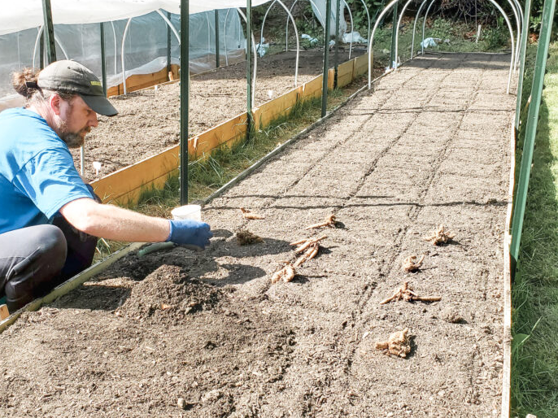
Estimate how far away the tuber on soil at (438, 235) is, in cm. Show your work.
Opposite edges: (425, 241), (445, 225)
True size ≈ 14.1 cm
Size in pixels = sqrt((445 - 425)^2 + (241 - 225)^2) = 26 px
Focal length ≈ 620 px
Depth = focal length * true size / size in pixels = 620 * 14.1 / 26 = 336.2 cm
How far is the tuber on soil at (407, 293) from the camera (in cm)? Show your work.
Opposite edges: (381, 300), (441, 297)
True size ≈ 27.6 cm
Size in pixels = sqrt((441 - 381)^2 + (300 - 297)^2) = 60 px
Depth = focal length * true size / size in pixels = 620 * 27.6 / 60 = 285.2 cm
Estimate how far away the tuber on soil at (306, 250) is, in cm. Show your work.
Opposite edges: (325, 236), (293, 267)
True size ≈ 24.4 cm
Size in pixels = sqrt((325 - 293)^2 + (267 - 236)^2) = 45 px
Depth = focal length * true size / size in pixels = 620 * 24.4 / 45 = 336.2 cm
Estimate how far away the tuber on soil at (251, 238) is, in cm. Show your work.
Opposite edges: (237, 241), (263, 238)
True size ≈ 14.8 cm
Size in pixels = sqrt((263 - 237)^2 + (241 - 238)^2) = 26 px
Depth = focal length * true size / size in pixels = 620 * 14.8 / 26 = 352.9 cm
